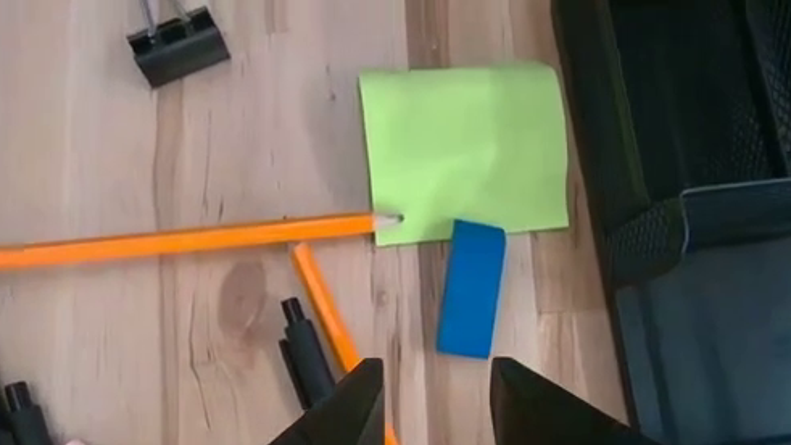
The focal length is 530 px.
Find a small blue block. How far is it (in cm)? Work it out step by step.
Position in the image: (471, 287)
Edges: (462, 356), (481, 225)
Size in pixels = √((481 − 462)² + (356 − 225)²) = 132 px
Physical size ≈ 4.9 cm
Distance = focal length × physical size / size in pixels = 530 × 4.9 / 132 = 19.7 cm
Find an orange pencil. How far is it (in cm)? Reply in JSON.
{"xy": [145, 244], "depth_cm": 18.0}
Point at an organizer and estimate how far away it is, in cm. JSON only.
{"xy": [741, 303], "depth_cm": 20.4}
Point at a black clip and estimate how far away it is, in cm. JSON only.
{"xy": [179, 44], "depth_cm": 19.2}
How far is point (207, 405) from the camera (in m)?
0.184
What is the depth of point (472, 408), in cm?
19.2
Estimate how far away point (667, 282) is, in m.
0.203
